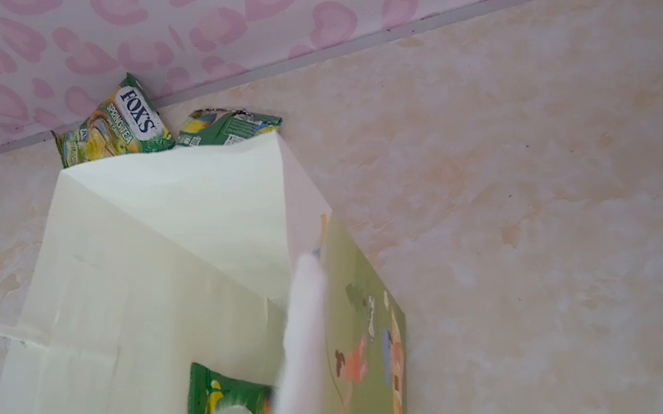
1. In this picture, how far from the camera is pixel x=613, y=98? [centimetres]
approx. 43.0 centimetres
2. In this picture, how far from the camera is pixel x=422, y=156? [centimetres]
approx. 44.0 centimetres
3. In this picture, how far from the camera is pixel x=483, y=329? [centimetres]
approx. 36.0 centimetres
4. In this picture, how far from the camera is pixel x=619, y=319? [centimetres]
approx. 34.8 centimetres
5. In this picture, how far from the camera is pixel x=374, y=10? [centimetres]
approx. 52.4 centimetres
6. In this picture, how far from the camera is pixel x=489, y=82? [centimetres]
approx. 46.3 centimetres
